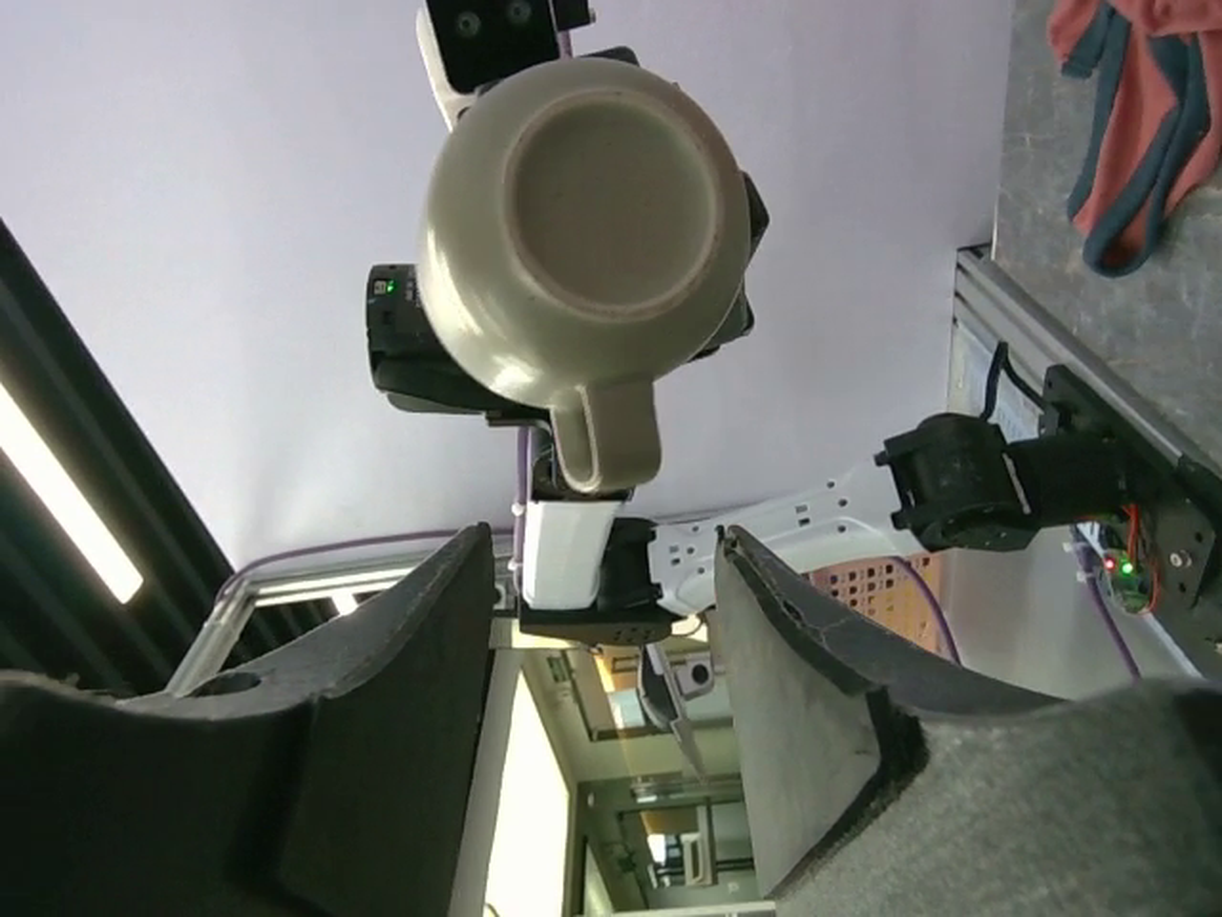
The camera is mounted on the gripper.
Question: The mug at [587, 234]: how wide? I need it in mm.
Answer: Around 56 mm.

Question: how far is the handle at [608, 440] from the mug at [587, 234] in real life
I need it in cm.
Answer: Around 3.7 cm.

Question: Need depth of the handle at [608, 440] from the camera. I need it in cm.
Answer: Around 13.8 cm.

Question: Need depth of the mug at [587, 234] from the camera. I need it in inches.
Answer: Around 5.0 in.

